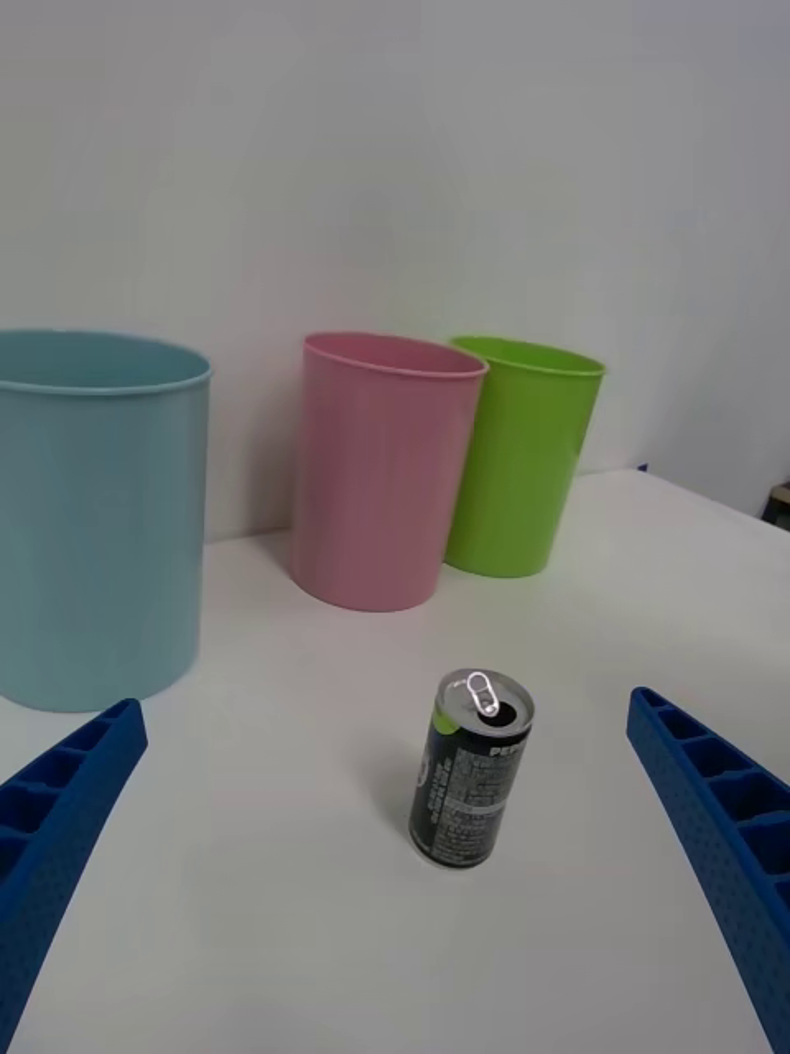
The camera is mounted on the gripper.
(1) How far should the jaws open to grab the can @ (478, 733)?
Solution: The true width of the can @ (478, 733) is 4.9 cm.
